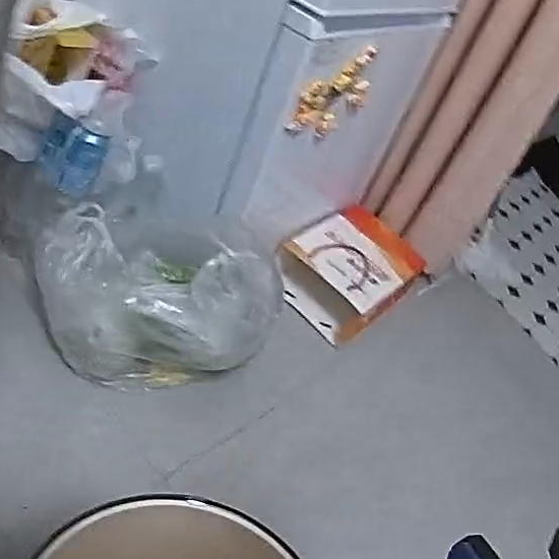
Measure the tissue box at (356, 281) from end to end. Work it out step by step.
True size ≈ 22.1 cm
Opposite edges: (304, 229), (386, 310)
Apparent size = sqrt((386 - 304)^2 + (310 - 229)^2) = 115 px
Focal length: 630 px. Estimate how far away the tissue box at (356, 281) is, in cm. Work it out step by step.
Depth = focal length * true size / apparent size = 630 * 22.1 / 115 = 121.1 cm
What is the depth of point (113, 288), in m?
0.890
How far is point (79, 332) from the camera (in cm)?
92.9
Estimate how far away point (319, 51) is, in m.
0.758
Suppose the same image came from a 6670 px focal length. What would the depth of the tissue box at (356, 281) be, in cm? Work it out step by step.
Depth = focal length * true size / apparent size = 6670 * 22.1 / 115 = 1281.8 cm
